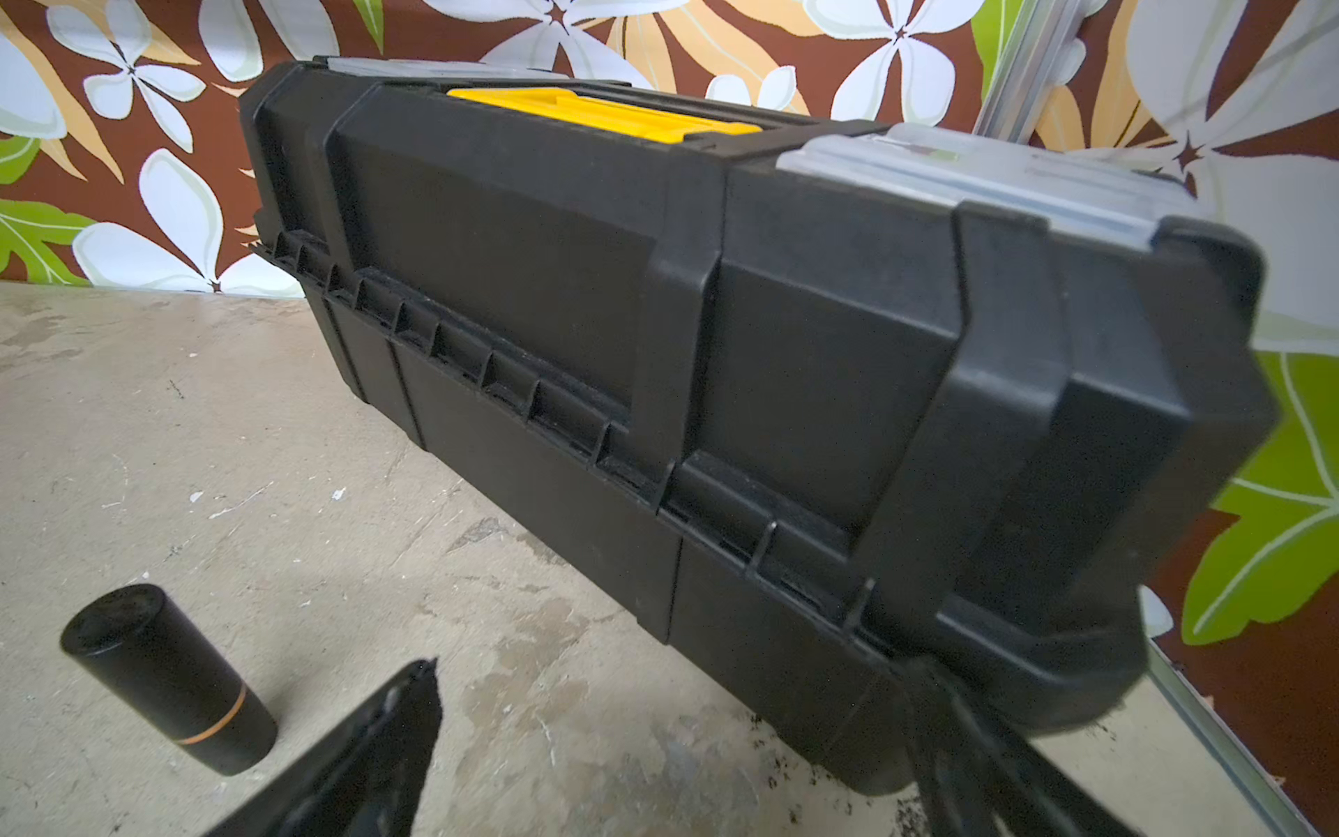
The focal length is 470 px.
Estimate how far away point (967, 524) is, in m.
0.093
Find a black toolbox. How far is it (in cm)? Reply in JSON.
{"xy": [862, 423], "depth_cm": 10.3}
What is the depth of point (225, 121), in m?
0.397
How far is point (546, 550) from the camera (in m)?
0.247
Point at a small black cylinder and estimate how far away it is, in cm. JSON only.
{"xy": [132, 637], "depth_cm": 12.4}
